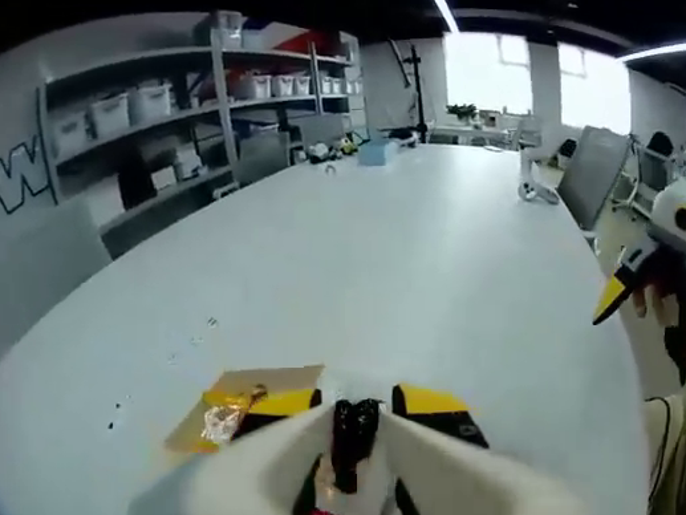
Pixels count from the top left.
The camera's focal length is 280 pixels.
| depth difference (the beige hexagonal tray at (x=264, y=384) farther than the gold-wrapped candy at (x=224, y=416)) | 0.045 m |
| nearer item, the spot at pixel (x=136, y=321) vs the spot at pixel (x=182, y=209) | The spot at pixel (x=136, y=321) |
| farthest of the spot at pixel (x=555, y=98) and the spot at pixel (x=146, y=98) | The spot at pixel (x=555, y=98) |
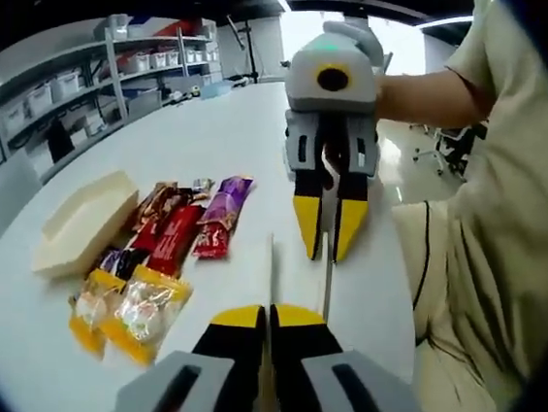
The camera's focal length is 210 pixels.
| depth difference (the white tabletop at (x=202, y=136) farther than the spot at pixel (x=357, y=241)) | 0.262 m |
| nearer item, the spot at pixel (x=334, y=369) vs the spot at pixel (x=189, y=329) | The spot at pixel (x=334, y=369) |
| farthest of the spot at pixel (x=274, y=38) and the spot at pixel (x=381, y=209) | The spot at pixel (x=274, y=38) |
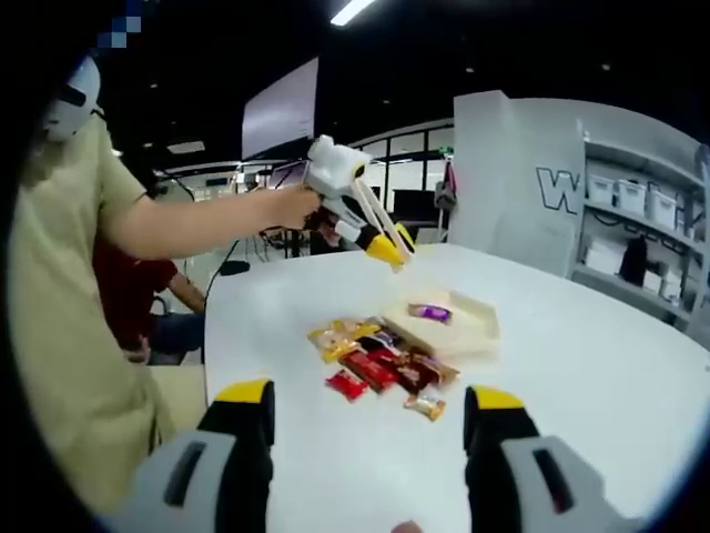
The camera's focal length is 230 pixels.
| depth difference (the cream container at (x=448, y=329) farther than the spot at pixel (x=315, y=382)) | 0.125 m |
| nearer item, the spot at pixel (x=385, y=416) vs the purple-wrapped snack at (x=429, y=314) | The spot at pixel (x=385, y=416) |
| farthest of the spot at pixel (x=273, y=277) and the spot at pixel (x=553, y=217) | The spot at pixel (x=553, y=217) |
